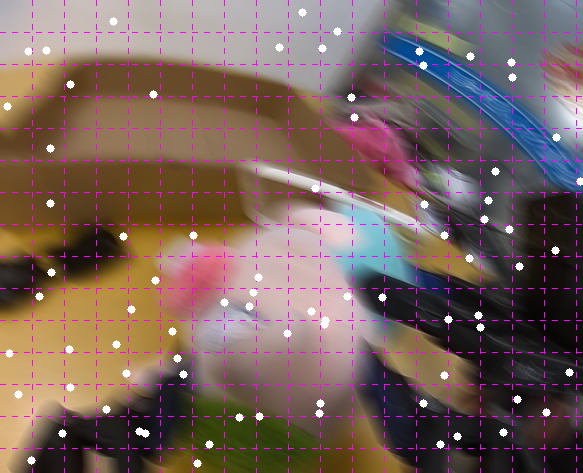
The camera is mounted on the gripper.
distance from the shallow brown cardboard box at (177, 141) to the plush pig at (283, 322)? about 13.7 in
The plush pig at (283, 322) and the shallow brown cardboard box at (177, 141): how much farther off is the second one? about 10.3 in
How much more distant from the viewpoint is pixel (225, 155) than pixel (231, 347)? about 11.4 in
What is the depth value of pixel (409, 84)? about 34.3 in
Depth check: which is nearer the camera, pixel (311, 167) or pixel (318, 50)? pixel (311, 167)
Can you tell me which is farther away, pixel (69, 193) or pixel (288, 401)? pixel (69, 193)
